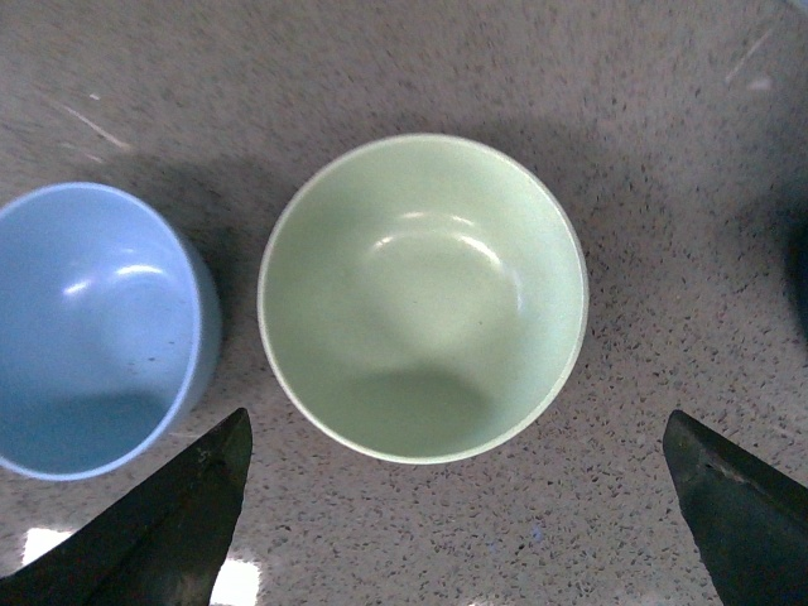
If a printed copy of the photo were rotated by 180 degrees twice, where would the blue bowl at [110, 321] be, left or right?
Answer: left
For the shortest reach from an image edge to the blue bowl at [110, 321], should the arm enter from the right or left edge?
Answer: left
